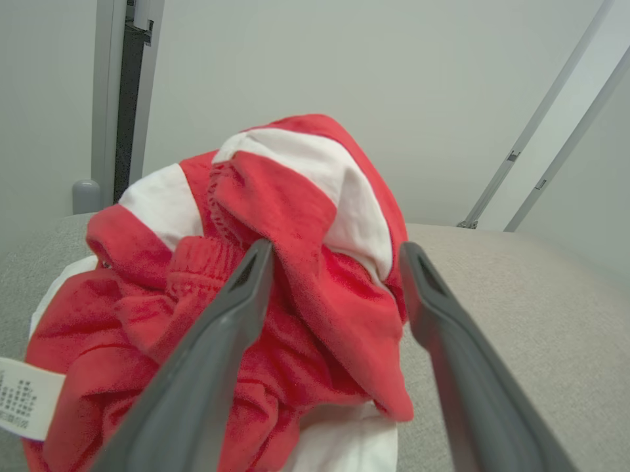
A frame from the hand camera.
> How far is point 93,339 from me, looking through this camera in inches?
About 5.2 inches.
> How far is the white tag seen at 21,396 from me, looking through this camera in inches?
About 4.8 inches.
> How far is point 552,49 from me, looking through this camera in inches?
About 32.1 inches.
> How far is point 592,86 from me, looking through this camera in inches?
About 33.6 inches.
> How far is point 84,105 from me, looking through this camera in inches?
About 18.7 inches.
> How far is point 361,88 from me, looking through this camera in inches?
About 25.4 inches.
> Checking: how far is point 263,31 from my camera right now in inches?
Approximately 20.1 inches.
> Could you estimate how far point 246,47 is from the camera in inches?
About 20.3 inches.
